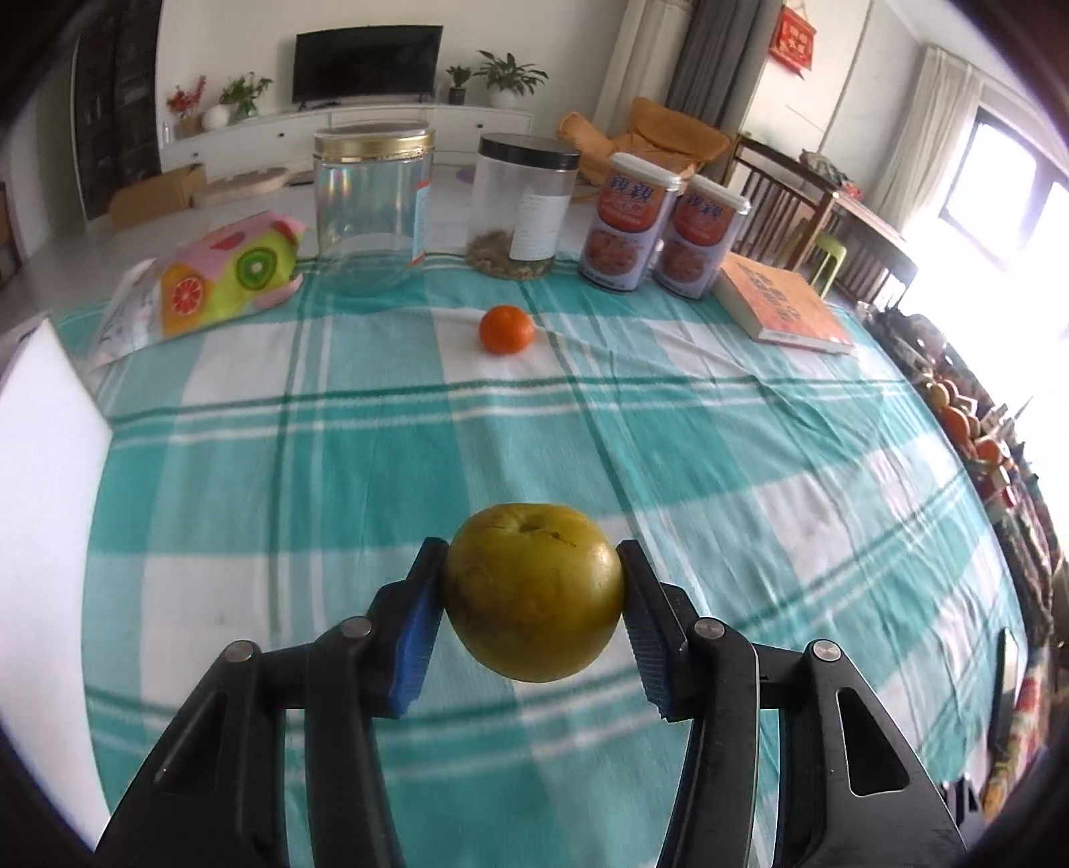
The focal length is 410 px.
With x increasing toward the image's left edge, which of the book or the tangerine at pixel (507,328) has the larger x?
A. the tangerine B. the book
A
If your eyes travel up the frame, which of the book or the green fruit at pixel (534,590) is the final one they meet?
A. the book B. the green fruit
A
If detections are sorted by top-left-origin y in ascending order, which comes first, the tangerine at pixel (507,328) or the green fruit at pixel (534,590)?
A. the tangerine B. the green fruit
A
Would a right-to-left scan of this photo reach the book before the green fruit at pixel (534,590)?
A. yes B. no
A
